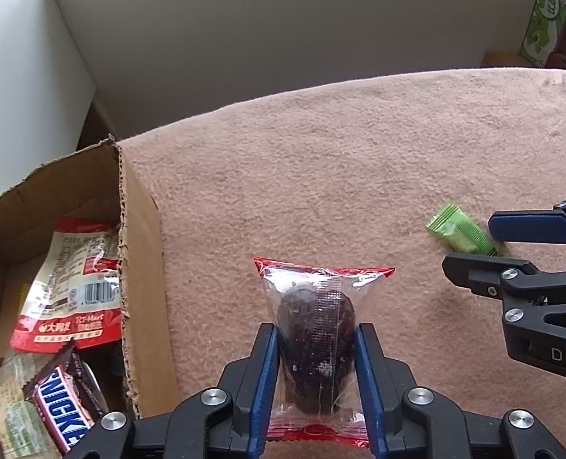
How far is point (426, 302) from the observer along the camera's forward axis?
0.527 feet

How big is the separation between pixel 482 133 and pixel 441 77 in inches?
3.00

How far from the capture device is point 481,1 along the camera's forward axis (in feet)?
1.884

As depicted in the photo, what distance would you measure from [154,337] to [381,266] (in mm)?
121

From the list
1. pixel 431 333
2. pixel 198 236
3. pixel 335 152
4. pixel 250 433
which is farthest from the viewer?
pixel 335 152

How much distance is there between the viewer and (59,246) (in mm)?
185

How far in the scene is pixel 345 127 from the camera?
0.763 ft

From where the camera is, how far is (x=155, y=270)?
171mm

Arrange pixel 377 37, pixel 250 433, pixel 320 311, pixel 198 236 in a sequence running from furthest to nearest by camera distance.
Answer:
pixel 377 37
pixel 198 236
pixel 320 311
pixel 250 433

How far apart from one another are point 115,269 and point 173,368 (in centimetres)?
6.1

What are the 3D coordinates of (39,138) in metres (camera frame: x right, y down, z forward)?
(-0.360, -0.137, 0.384)

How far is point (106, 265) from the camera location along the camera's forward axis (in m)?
0.164

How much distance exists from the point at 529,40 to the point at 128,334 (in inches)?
42.89

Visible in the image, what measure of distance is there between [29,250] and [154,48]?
1.736ft

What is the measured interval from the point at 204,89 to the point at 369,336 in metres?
0.706

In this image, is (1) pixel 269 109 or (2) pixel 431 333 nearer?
(2) pixel 431 333

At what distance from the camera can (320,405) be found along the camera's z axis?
10.5 cm

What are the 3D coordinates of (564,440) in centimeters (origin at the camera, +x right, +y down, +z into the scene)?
(14.6, 11.1, 10.2)

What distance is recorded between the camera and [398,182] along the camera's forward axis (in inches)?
7.97

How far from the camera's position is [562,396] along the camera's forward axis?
0.381ft

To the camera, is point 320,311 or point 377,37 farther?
point 377,37

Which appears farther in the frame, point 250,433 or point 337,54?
point 337,54

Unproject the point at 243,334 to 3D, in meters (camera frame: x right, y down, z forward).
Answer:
(-0.021, 0.053, 0.165)
